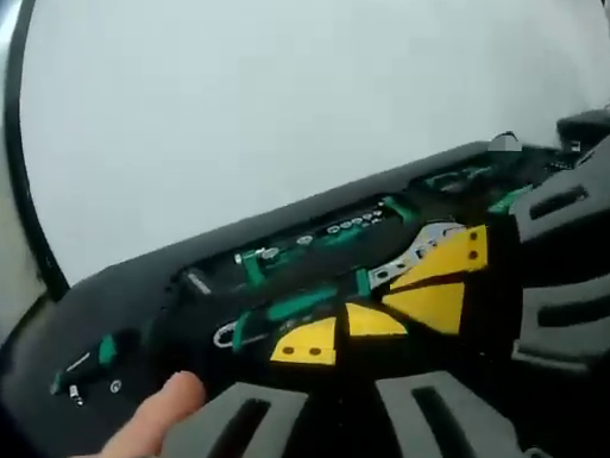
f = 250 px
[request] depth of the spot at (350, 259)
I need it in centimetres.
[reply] 18.7cm
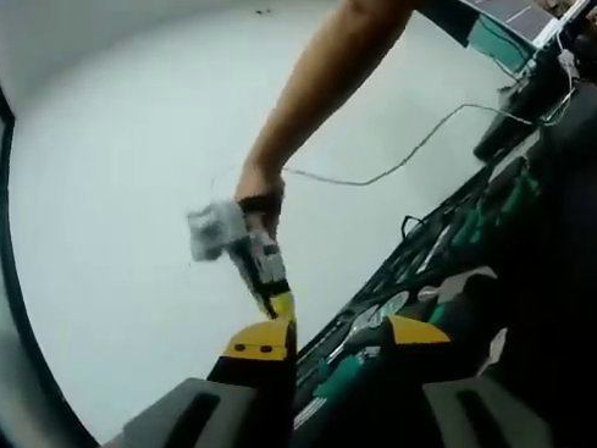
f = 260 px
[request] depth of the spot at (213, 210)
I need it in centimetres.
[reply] 30.2cm
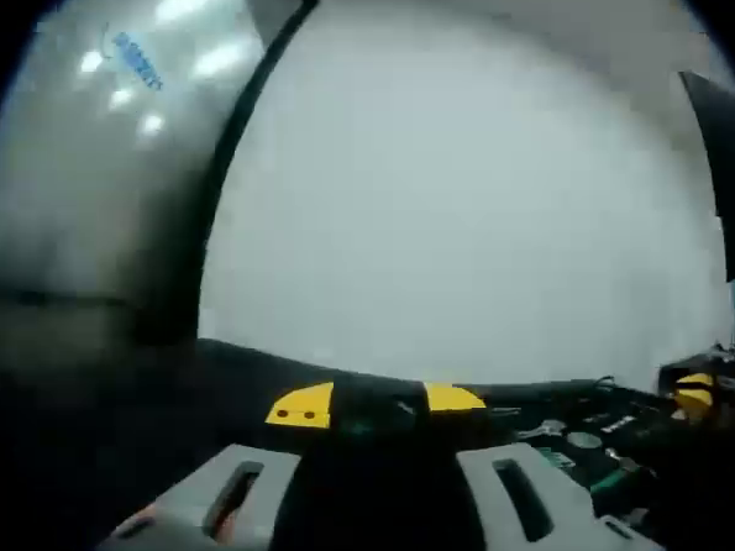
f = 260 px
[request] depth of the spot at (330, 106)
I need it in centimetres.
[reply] 66.6cm
